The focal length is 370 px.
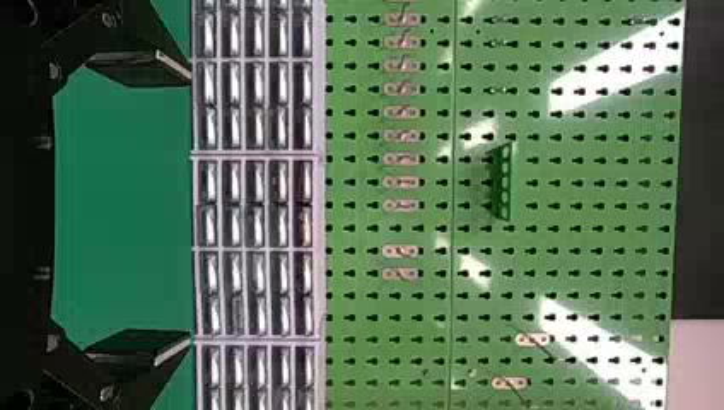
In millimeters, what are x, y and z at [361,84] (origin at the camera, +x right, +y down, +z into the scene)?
(-6, -267, 794)

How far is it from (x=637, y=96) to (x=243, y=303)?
0.922 meters

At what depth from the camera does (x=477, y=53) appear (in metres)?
0.791

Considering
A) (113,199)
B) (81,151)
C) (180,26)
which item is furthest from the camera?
(180,26)

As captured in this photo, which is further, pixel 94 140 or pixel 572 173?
pixel 572 173

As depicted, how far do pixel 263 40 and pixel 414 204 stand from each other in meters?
0.434

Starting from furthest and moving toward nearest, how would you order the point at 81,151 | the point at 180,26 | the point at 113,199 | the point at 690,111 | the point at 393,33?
the point at 690,111
the point at 393,33
the point at 180,26
the point at 113,199
the point at 81,151

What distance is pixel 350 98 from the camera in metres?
0.795

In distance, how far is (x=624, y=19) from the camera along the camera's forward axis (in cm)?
79.2

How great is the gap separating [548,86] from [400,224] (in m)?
0.440

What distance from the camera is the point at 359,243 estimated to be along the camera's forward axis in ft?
2.653

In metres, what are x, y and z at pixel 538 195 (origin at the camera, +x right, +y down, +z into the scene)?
(0.383, -0.028, 0.803)

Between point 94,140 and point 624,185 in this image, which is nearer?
point 94,140

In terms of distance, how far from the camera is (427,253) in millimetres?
809

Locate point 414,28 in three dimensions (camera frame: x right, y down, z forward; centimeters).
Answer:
(10.8, -38.7, 78.8)

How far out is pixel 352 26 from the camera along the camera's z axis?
0.787m

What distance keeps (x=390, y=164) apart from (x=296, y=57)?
0.291 metres

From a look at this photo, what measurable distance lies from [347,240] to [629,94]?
2.286 ft

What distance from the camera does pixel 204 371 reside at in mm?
659

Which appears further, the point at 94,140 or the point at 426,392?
the point at 426,392

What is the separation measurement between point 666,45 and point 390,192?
678 millimetres

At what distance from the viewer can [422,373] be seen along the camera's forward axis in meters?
0.824

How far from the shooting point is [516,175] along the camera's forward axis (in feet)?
2.398
